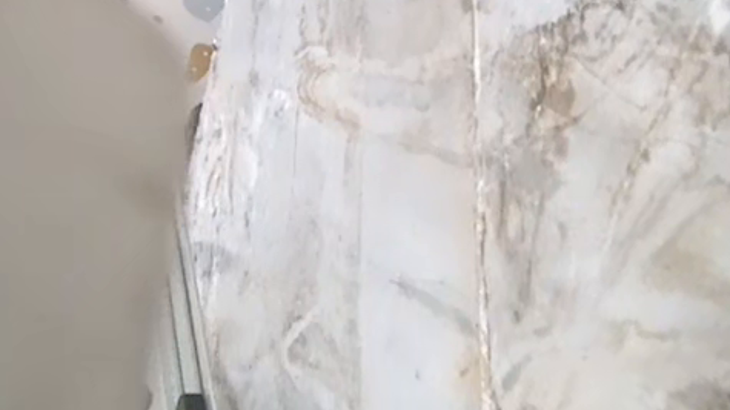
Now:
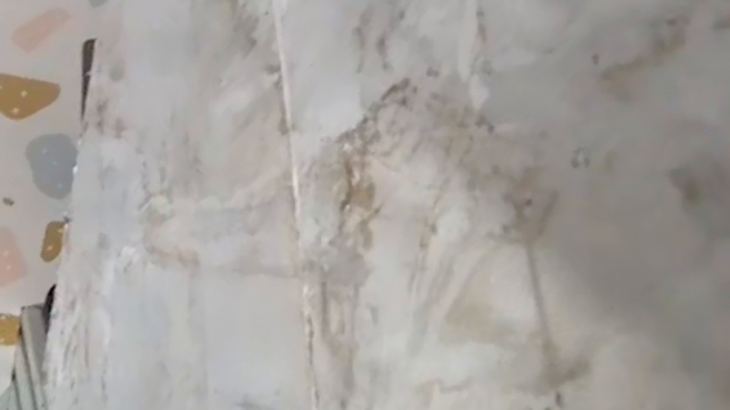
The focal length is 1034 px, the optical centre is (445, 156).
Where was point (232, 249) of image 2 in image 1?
[398, 121]
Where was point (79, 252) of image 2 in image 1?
[227, 83]
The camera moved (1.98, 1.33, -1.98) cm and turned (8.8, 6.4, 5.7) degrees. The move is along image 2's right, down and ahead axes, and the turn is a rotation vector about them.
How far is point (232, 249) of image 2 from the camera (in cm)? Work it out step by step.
In image 1: (398, 121)
Lens distortion: small
Corrected for the turn = (398, 121) rotated by (-8.8, -6.4, -5.7) degrees = (285, 292)
Disparity in x = 285 - 232 = 53 px
Pixels from centre = 285 - 445 = -160 px
Depth = (focal length * move right - pixels from centre * move ahead) / disparity = (1034 * 1.98 - (-160) * (-1.98)) / 53 = (2047.32 - 316.8) / 53 = 1730.52 / 53 = 32.7 cm
